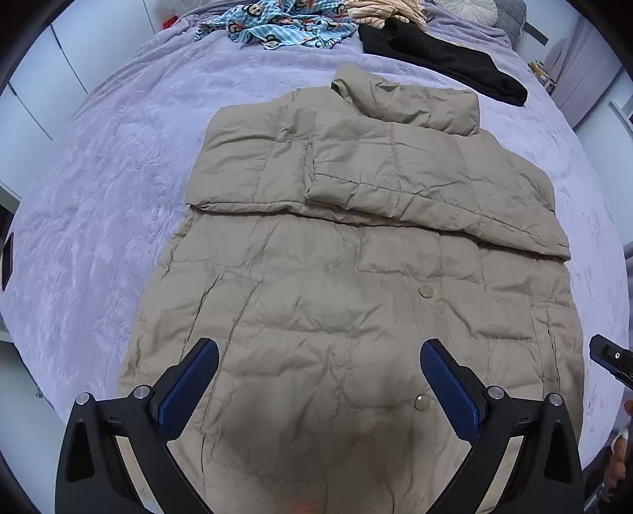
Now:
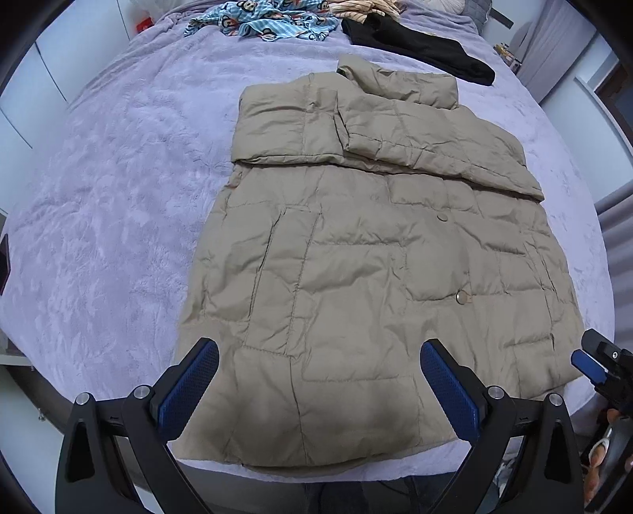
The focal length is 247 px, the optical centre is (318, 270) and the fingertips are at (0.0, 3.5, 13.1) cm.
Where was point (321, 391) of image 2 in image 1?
[226, 474]
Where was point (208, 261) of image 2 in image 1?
[143, 322]
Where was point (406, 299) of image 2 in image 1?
[339, 405]
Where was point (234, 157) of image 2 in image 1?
[187, 200]
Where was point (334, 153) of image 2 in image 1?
[293, 200]
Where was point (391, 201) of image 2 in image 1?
[357, 267]
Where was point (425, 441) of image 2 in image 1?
out of view
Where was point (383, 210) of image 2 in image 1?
[335, 288]
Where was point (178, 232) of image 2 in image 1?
[132, 278]
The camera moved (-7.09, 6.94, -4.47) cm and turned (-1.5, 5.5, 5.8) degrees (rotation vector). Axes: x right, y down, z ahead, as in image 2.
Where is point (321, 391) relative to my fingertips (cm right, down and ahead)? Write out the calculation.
Same point in image 1: (226, 474)
Lens distortion: too large to triangulate
Depth by eye ≈ 17.5 cm
Right of the camera ≈ 0.3 cm
Down from the camera ≈ 9.3 cm
From the fingertips = (right, down, depth) - fingertips = (0.3, 9.3, 17.5) - (0.0, 3.5, 13.1) = (0.3, 5.8, 4.4) cm
Is that point where the fingertips would close? no
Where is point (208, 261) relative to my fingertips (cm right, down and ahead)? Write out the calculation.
Same point in image 1: (143, 322)
Lens distortion: too large to triangulate
Depth by eye ≈ 21.3 cm
Right of the camera ≈ -10.3 cm
Down from the camera ≈ -0.9 cm
From the fingertips = (right, down, depth) - fingertips = (-10.3, -0.9, 21.3) - (0.0, 3.5, 13.1) = (-10.3, -4.4, 8.2) cm
Is that point where the fingertips would close? no
